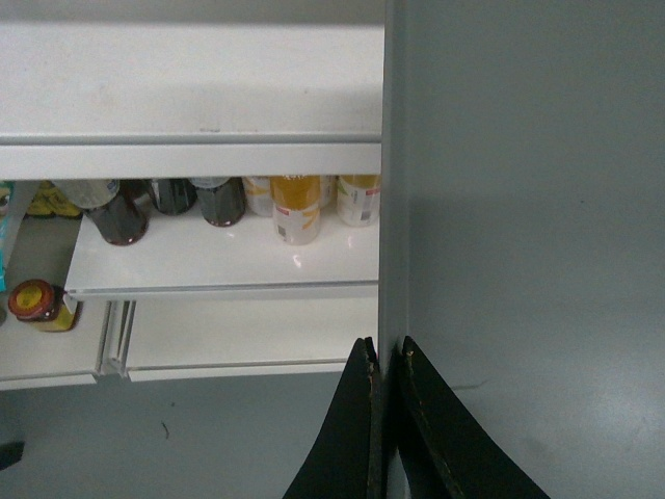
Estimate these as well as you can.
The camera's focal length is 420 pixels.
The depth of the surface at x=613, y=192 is 12.5 centimetres.
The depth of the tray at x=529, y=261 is 11.2 centimetres.
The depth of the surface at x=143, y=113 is 33.1 centimetres.
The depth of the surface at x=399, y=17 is 12.1 centimetres.
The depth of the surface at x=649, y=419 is 10.8 centimetres.
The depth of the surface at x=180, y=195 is 61.9 centimetres.
